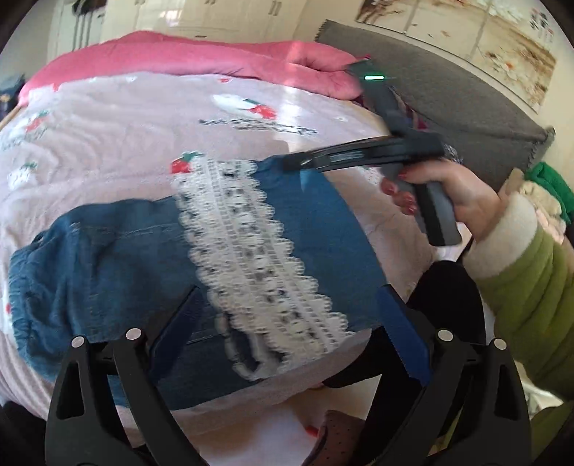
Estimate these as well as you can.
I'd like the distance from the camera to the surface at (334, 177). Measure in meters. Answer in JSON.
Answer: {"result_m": 0.33}
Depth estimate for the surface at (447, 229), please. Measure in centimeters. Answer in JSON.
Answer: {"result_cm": 20}
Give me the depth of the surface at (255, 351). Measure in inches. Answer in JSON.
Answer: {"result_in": 6}
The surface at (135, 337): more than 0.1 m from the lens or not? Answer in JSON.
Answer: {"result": false}
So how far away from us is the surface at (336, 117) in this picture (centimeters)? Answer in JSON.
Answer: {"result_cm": 57}
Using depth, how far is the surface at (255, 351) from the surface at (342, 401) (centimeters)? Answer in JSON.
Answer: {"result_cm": 58}
